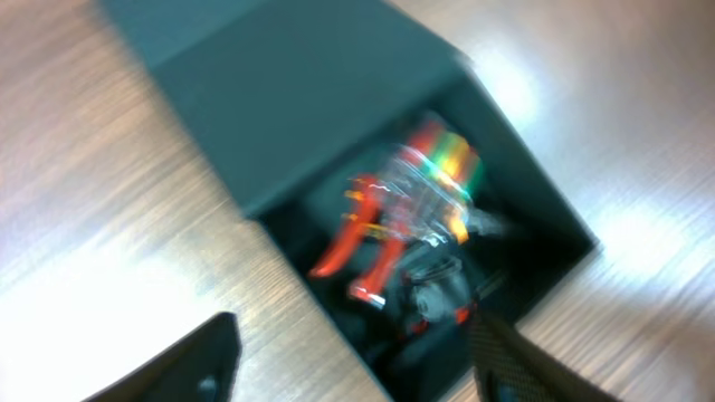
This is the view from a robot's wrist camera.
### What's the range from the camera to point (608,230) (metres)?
Estimated at 0.366 metres.

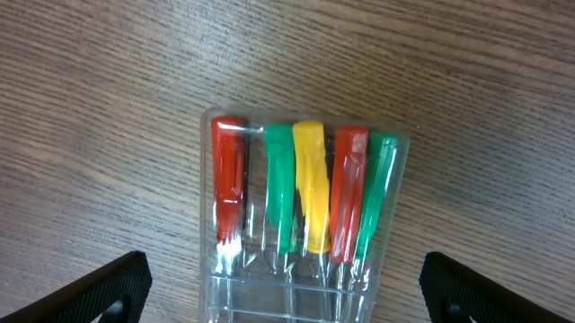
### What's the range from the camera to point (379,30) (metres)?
Estimated at 0.107 metres.

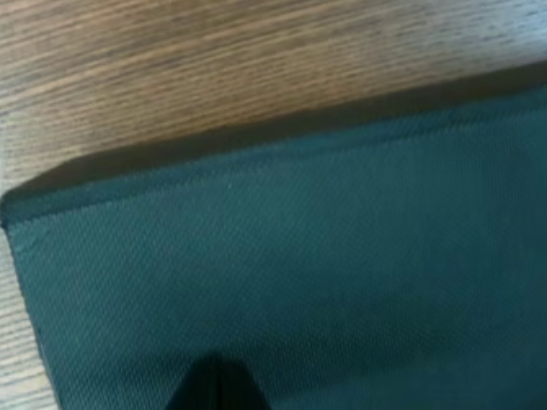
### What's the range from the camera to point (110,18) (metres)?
Estimated at 0.159 metres.

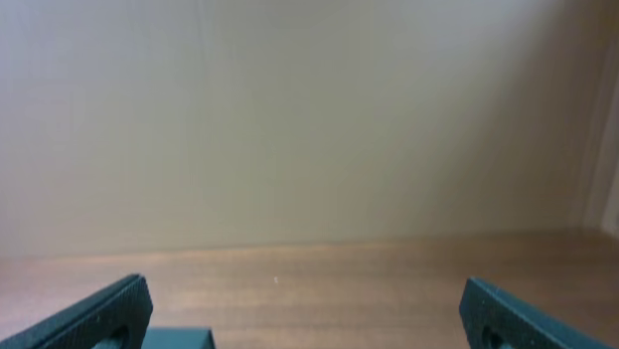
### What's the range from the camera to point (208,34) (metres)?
Estimated at 0.566 metres.

